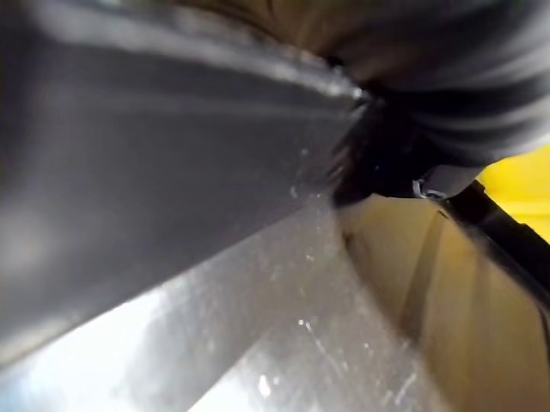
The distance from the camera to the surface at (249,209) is 0.08 metres.
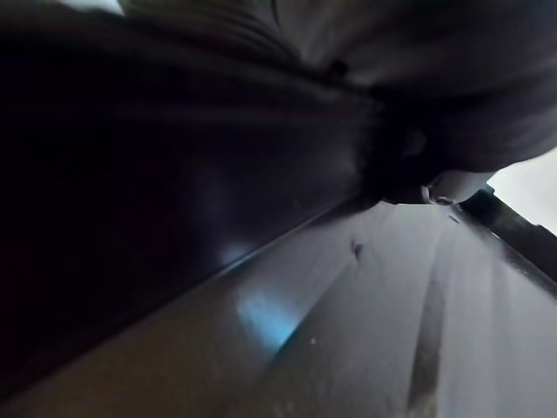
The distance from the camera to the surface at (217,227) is 0.07 metres.
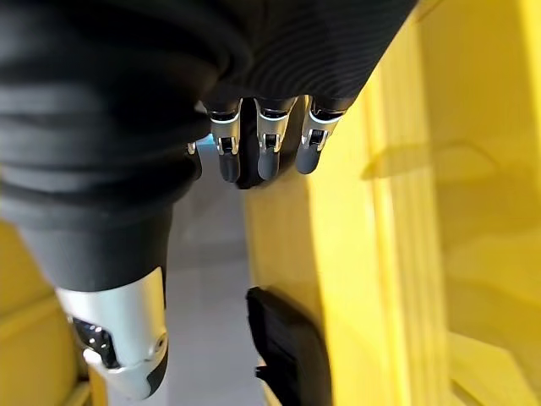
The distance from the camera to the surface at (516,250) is 0.38 metres.
